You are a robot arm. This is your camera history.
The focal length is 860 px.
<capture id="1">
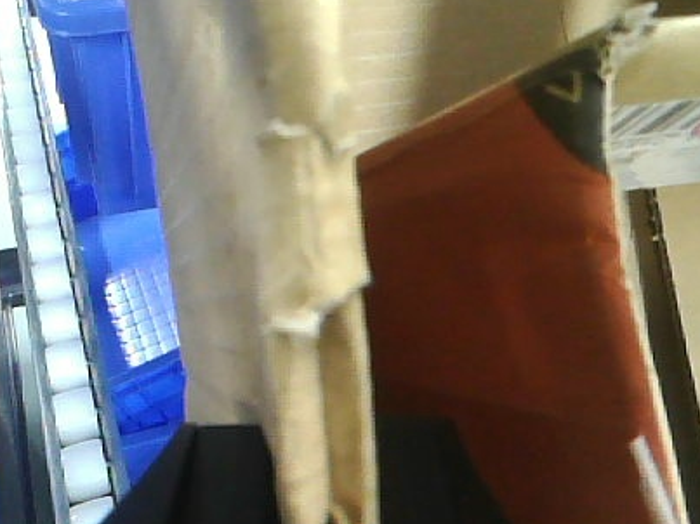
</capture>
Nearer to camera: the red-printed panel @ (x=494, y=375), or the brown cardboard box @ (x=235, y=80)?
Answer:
The brown cardboard box
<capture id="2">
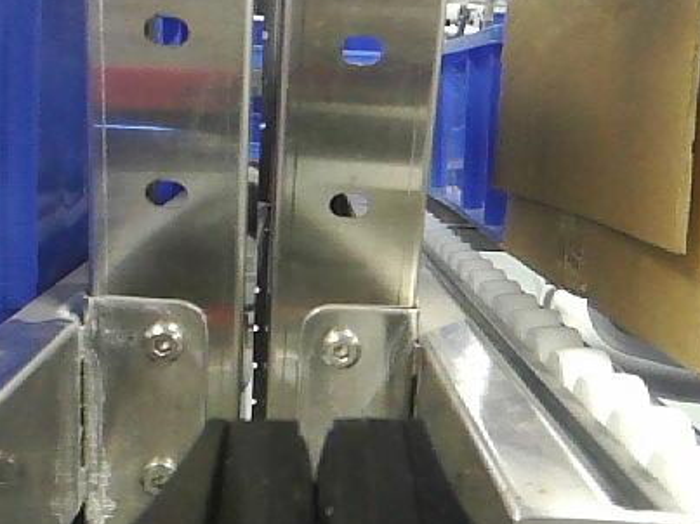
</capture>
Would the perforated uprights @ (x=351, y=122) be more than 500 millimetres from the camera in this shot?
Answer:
No
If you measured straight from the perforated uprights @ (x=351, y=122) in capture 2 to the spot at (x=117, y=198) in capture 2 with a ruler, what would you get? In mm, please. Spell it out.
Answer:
Seventy-four millimetres
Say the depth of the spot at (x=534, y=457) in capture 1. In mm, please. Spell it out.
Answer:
One hundred forty-four millimetres
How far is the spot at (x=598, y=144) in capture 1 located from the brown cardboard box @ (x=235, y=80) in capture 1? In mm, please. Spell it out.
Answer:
Fifty millimetres
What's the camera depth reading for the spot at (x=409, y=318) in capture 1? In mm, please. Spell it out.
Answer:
One hundred seventy millimetres
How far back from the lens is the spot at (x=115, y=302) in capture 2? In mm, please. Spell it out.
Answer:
Two hundred sixty-four millimetres
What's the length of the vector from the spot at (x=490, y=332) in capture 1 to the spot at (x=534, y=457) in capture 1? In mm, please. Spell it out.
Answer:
Twenty-one millimetres
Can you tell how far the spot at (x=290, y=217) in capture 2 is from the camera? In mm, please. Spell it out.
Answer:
Two hundred sixty-five millimetres
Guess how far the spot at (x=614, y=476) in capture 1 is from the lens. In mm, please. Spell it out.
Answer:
One hundred thirty-one millimetres
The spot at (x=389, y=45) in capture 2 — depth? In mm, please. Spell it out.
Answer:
Two hundred forty-nine millimetres
